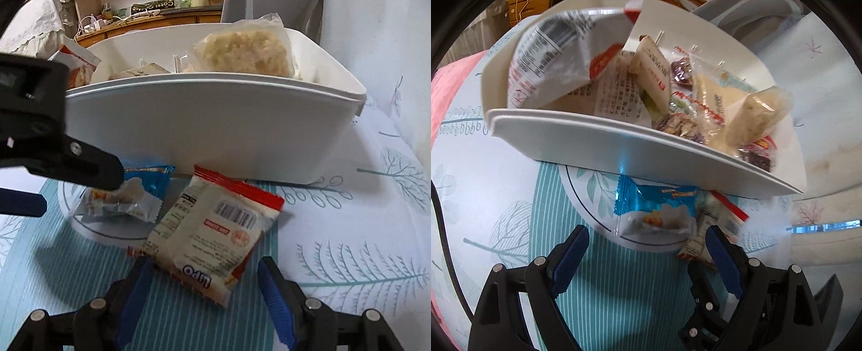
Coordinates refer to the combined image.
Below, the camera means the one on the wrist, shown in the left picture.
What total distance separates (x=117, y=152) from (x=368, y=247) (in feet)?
0.690

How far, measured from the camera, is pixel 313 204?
15.9 centimetres

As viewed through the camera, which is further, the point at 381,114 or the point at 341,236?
the point at 381,114

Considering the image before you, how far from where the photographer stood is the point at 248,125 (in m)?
0.130

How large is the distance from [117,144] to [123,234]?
0.068m

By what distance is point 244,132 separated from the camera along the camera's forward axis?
0.442ft

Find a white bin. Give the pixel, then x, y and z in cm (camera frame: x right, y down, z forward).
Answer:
(203, 125), at (-0.7, -3.2, 13.3)

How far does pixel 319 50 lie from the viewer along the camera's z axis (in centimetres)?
17.9

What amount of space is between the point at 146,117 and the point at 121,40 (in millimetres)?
278

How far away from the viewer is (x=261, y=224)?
0.130 m

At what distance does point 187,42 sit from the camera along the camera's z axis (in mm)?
298

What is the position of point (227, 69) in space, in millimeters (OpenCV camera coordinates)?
(10, -90, 170)

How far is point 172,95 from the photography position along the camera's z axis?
0.118 m

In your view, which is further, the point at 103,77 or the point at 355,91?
the point at 103,77

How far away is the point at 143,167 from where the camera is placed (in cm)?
16.0

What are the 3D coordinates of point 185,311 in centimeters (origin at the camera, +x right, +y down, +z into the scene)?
(-1.7, 7.8, 10.8)

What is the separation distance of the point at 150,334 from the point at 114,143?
13.5cm
